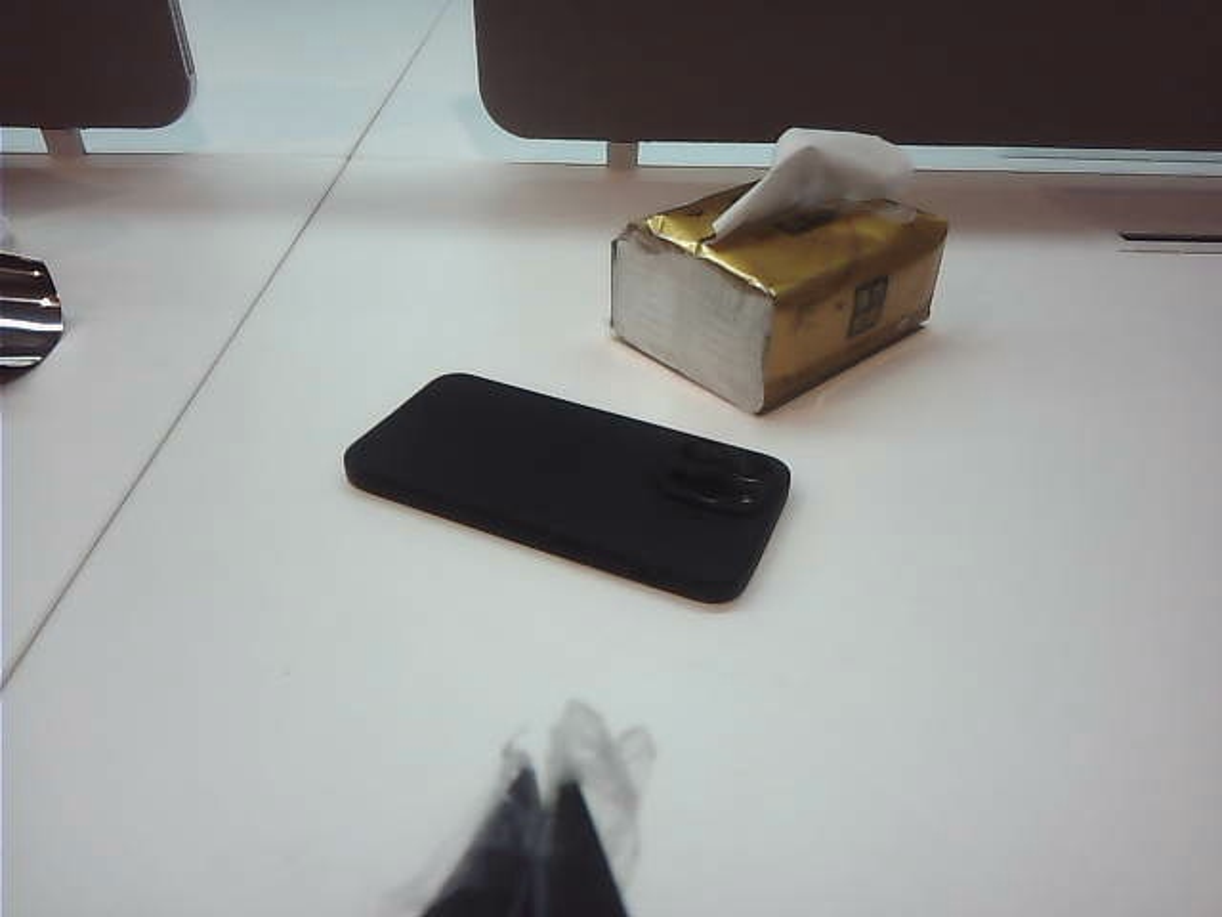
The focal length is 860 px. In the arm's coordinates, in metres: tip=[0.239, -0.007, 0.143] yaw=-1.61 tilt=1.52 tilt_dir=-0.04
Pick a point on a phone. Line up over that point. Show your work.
Phone: pixel (568, 484)
Going straight down, the gripper lands: below the image
Error right in the image: about -0.015 m
Error up in the image: about 0.207 m
Image right, in the arm's axes = (cos(yaw), sin(yaw)) = (cos(-1.61), sin(-1.61)) = (-0.039, -0.999)
Image up, in the arm's axes = (-sin(yaw), cos(yaw)) = (0.999, -0.039)
Move = error right * image right + error up * image up = -0.015 * (-0.039, -0.999) + 0.207 * (0.999, -0.039) = (0.207, 0.007) m
Target = tip + move = (0.239, -0.007) + (0.207, 0.007) = (0.446, 0.000) m
Distance to move = sqrt(0.207^2 + 0.007^2) = 0.207 m
Lined up before the move (within 0.02 m)? 0.207 >= 0.02, so no
